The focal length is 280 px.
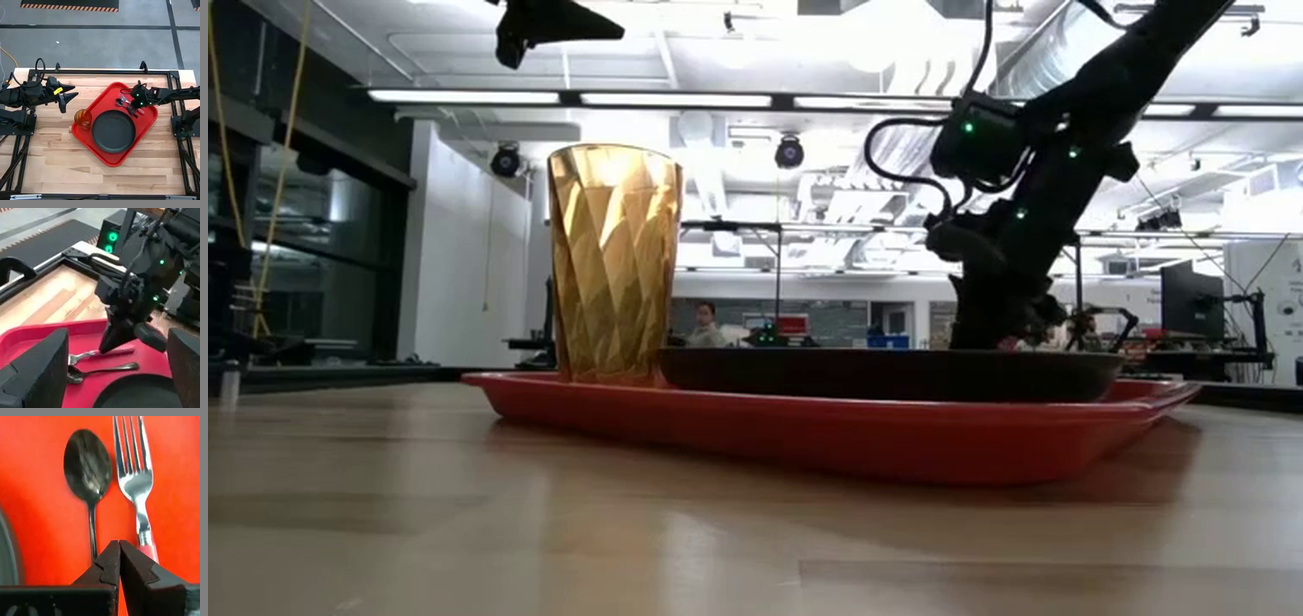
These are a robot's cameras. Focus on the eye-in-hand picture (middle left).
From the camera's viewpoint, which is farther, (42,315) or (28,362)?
(42,315)

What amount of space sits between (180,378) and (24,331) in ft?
1.50

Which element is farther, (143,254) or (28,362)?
(143,254)

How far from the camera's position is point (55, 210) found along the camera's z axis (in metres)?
3.40

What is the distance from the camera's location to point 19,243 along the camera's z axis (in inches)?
101.00

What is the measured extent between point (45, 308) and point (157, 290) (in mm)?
274

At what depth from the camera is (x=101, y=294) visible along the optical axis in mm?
452

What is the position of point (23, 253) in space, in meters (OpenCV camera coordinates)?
(-0.681, -0.490, 2.443)

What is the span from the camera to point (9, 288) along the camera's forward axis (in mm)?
613

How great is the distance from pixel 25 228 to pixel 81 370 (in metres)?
2.60

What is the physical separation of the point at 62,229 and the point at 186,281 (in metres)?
2.56

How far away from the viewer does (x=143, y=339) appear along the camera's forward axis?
0.41 m

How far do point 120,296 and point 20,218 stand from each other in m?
2.89

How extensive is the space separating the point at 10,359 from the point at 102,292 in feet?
0.65

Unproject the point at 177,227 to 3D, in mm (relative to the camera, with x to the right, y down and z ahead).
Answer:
(119, -125, 426)

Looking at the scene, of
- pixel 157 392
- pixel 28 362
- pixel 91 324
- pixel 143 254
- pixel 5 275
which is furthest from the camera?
pixel 5 275

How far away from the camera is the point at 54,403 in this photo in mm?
83

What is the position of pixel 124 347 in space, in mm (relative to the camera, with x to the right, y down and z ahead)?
(50, 80, 572)

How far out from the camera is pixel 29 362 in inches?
2.95

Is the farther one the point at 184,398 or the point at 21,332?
the point at 21,332

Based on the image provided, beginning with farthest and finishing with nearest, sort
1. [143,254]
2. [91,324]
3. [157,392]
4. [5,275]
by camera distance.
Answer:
1. [5,275]
2. [91,324]
3. [157,392]
4. [143,254]

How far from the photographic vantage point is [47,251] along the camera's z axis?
2.58 meters

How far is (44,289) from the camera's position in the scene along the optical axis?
2.200 ft
